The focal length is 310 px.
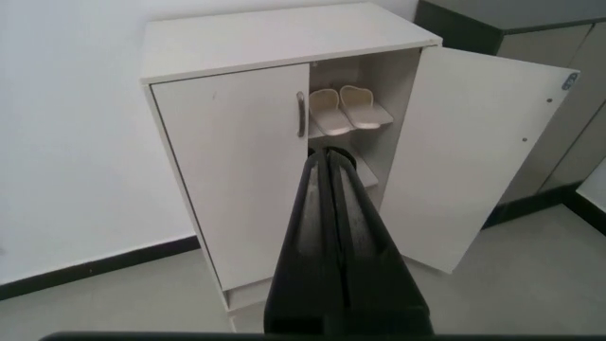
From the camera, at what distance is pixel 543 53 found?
71.2cm

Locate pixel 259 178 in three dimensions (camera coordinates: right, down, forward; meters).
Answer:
(-0.093, 0.007, 0.669)

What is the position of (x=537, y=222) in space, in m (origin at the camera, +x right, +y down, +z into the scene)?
(1.040, 0.208, 1.372)

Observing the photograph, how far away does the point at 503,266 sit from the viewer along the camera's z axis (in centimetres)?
122.5

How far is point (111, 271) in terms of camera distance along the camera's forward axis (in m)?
1.144

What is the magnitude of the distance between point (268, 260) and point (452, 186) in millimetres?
542

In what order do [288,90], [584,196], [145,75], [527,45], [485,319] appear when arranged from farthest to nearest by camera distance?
[584,196] → [485,319] → [527,45] → [288,90] → [145,75]

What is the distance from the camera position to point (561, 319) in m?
1.107

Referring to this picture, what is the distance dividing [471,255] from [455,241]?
429mm

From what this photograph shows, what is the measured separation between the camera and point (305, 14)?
69.4cm

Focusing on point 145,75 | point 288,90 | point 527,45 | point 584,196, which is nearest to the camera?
point 145,75

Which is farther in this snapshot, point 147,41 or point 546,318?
point 546,318

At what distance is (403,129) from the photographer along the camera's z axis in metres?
0.761

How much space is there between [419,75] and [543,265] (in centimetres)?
109.1

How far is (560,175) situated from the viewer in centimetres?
123.2

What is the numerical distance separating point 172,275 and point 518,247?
138.2 centimetres

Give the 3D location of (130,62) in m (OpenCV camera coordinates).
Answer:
(-0.404, -0.262, 0.720)

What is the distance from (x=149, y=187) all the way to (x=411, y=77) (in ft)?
2.660

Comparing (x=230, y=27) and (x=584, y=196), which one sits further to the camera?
(x=584, y=196)

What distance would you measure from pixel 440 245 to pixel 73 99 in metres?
1.061

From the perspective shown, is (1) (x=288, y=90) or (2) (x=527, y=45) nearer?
(1) (x=288, y=90)

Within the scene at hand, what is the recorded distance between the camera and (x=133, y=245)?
1.105 metres

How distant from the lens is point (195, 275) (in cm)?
114.2
